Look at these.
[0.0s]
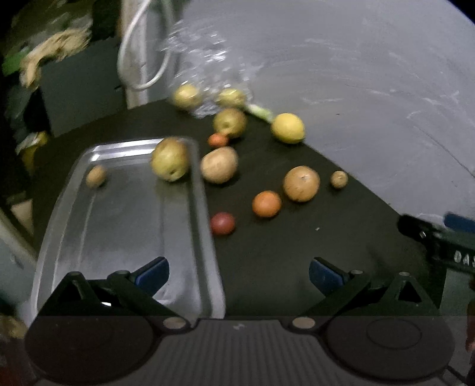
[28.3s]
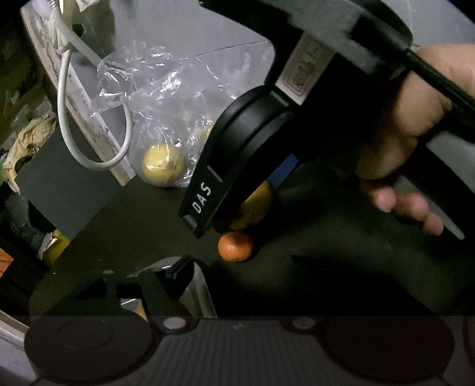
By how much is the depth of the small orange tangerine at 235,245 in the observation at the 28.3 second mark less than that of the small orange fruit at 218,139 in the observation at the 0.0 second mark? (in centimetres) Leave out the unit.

15.8

